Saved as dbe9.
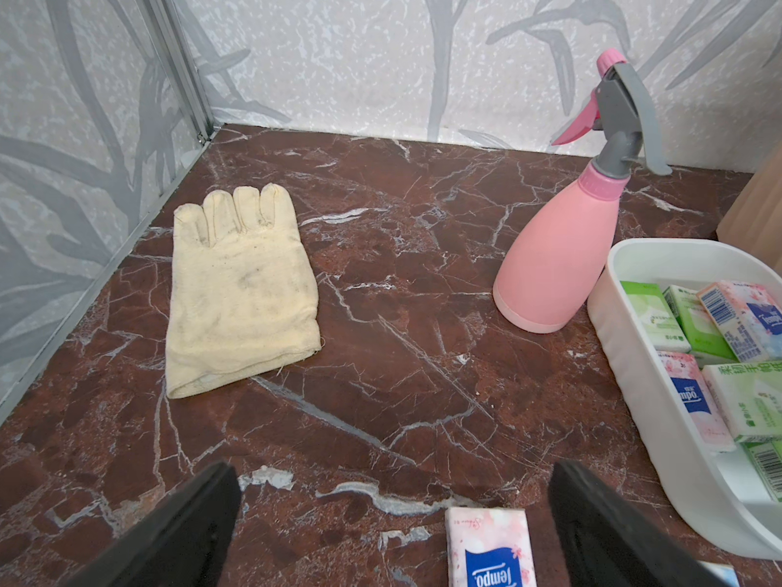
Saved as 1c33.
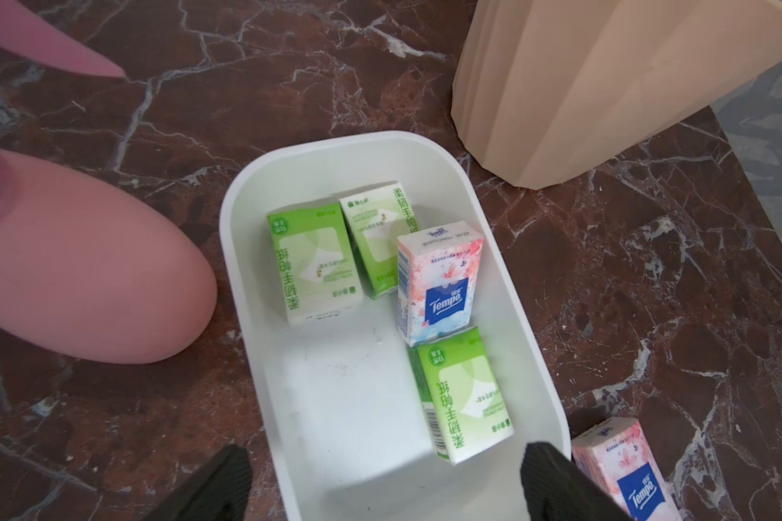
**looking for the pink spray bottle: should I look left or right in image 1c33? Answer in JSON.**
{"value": "left"}

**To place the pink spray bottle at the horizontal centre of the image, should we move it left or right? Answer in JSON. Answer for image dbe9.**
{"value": "left"}

